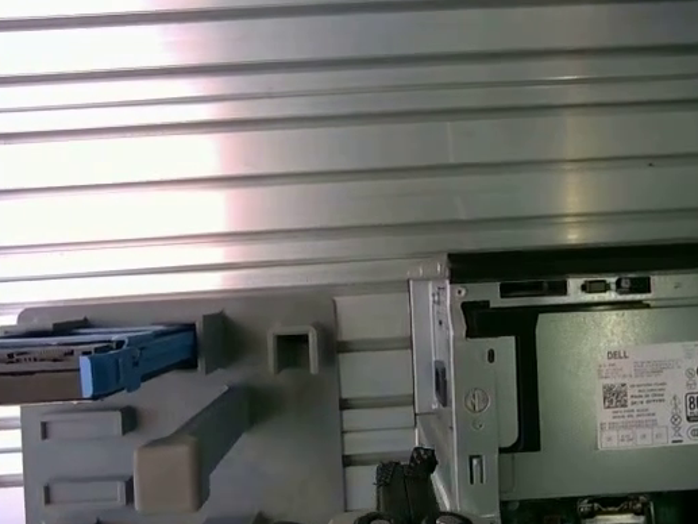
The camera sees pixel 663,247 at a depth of 20.3 cm.
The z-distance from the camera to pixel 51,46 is 38.5 cm.
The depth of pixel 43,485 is 35.6 cm.
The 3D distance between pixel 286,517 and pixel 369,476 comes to 6.3 cm.
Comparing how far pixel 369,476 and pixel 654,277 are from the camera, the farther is pixel 369,476.
